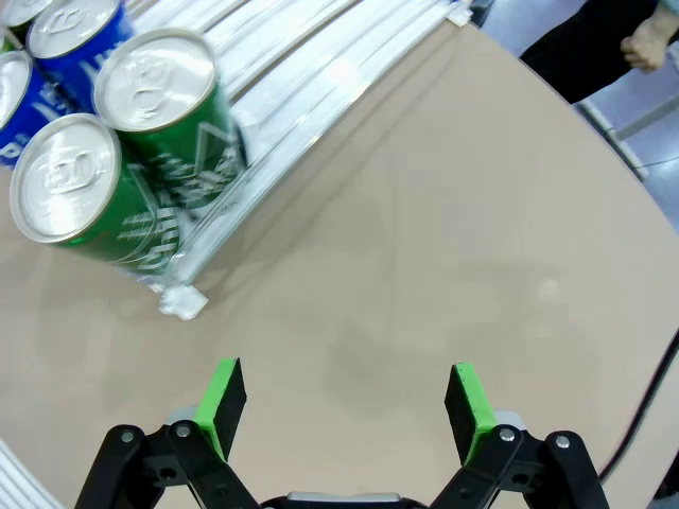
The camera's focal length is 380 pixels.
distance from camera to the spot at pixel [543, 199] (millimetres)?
296 millimeters.
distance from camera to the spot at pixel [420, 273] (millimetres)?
272 millimeters.
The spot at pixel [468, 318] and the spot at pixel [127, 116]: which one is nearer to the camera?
The spot at pixel [127, 116].
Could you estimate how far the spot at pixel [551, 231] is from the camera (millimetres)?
293 millimeters.
